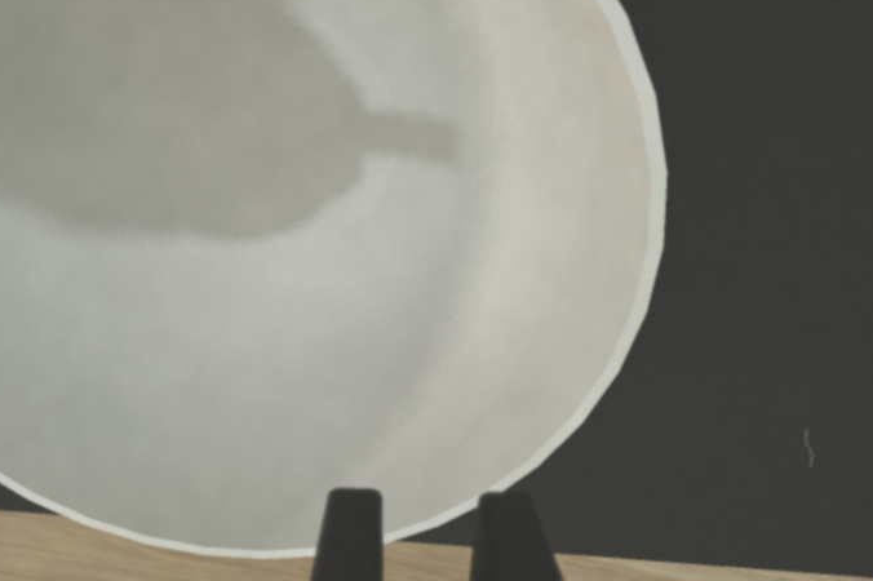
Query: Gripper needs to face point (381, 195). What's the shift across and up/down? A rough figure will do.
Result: 5 millimeters to the left and 1 millimeter up
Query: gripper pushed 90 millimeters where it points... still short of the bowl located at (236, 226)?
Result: yes
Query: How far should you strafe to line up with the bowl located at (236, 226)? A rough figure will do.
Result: 50 millimeters to the left
